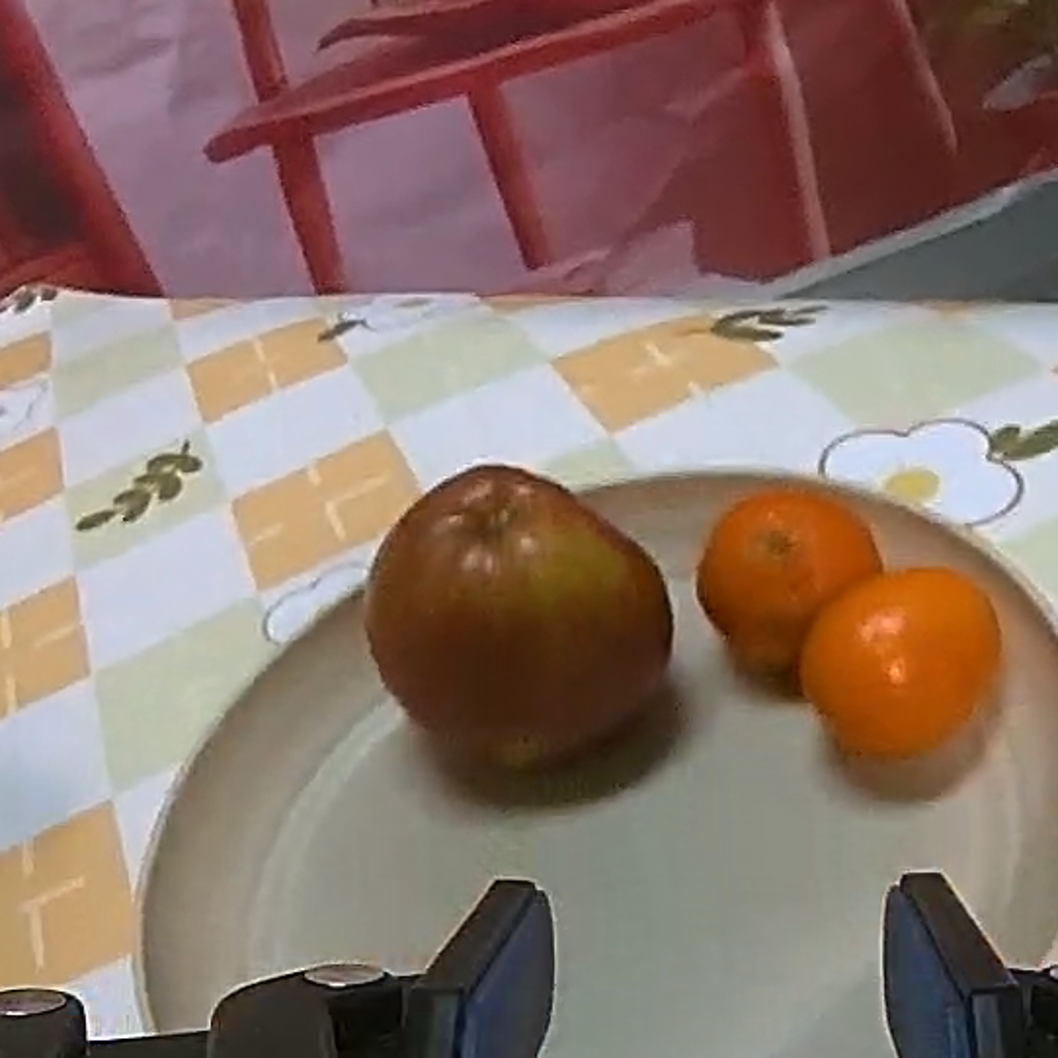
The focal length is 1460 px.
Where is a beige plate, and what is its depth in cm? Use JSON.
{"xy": [631, 904], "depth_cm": 29.0}
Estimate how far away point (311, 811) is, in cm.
32.5
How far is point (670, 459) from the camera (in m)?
0.408
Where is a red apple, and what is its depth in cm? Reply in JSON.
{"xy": [514, 615], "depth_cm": 29.3}
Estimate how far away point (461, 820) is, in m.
0.315
